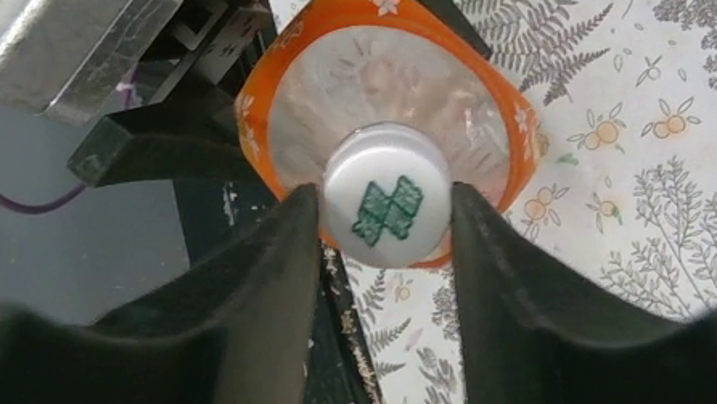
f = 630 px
the white cap located at (385, 213) - width:
1in
lens-to-white cap located at (385, 213) distance:
5in
